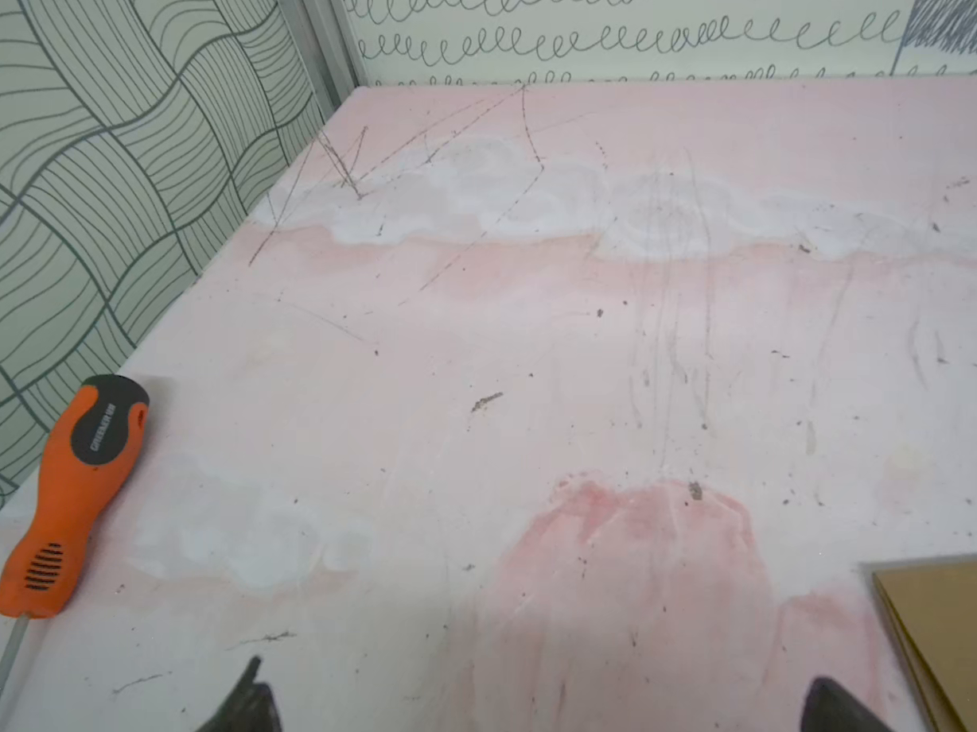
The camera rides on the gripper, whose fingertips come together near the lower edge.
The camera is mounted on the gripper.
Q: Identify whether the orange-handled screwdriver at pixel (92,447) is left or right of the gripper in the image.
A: Left.
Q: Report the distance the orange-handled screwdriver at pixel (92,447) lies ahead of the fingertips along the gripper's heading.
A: 0.102 m.
